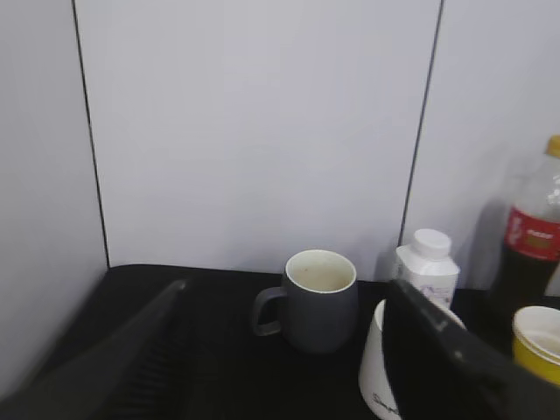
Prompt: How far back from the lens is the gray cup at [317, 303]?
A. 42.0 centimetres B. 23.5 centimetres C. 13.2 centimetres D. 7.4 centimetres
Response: A

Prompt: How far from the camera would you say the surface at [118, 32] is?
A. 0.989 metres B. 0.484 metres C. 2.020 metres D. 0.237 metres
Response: B

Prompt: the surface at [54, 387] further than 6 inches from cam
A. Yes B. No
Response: B

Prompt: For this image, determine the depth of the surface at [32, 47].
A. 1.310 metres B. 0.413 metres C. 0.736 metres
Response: B

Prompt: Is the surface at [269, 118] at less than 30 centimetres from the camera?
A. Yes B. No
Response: B

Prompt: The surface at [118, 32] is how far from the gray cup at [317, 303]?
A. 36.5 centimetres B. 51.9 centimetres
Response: A

